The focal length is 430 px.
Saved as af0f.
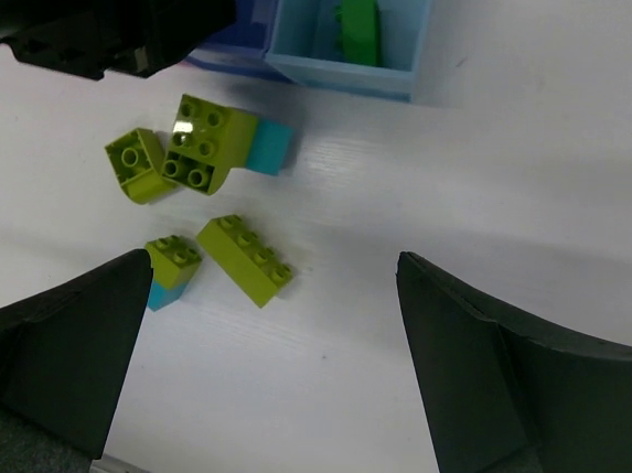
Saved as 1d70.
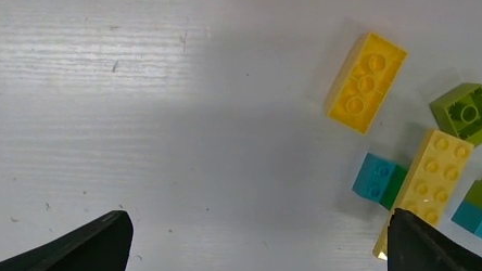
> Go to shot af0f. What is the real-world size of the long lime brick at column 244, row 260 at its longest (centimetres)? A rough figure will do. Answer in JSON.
{"estimate_cm": 6}
